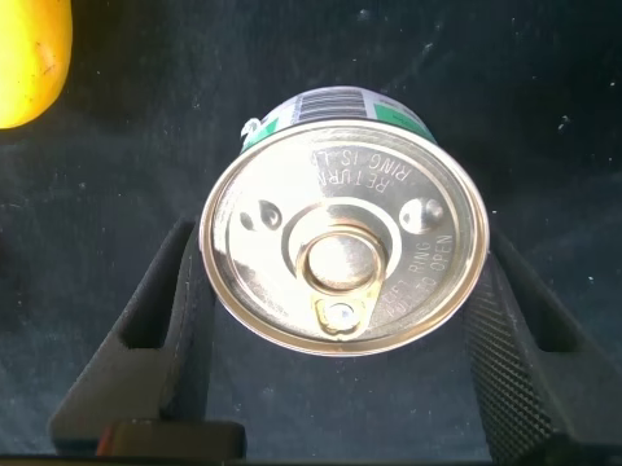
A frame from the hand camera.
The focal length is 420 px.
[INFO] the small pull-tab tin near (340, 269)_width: 22 millimeters.
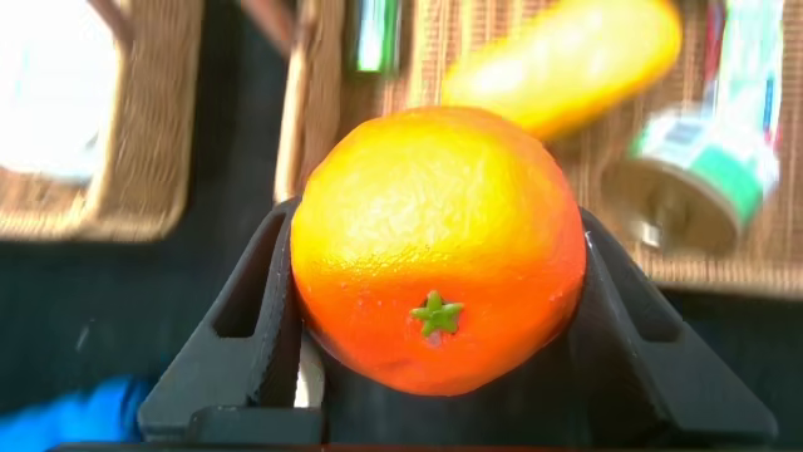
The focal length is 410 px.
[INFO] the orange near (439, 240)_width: 70 millimeters.
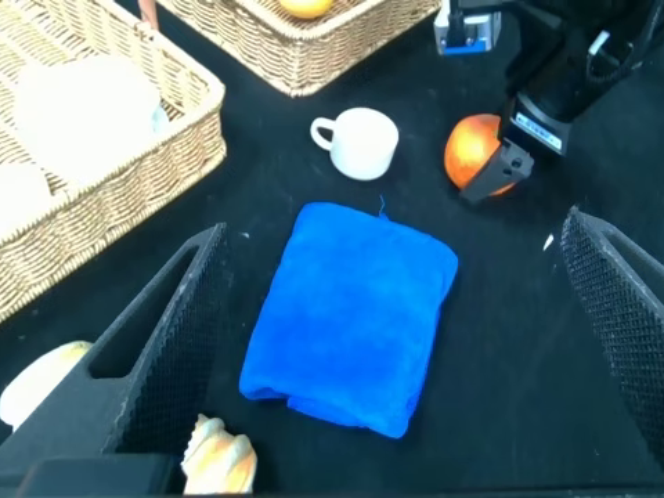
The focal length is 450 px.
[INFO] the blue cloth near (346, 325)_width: 115 millimeters.
